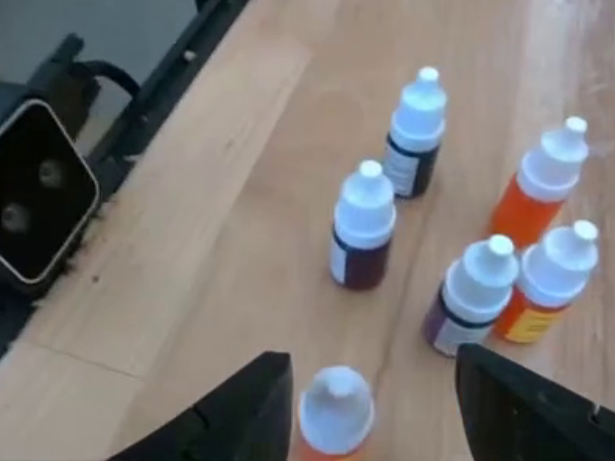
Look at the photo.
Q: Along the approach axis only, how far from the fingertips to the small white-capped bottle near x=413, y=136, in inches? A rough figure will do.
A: About 3 in
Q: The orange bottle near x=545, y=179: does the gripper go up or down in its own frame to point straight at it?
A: Up
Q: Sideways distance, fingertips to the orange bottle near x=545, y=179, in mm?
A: Right 56 mm
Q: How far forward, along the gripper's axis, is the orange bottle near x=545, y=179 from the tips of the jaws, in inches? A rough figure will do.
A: About 2 in
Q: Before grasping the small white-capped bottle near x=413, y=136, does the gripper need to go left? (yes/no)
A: No
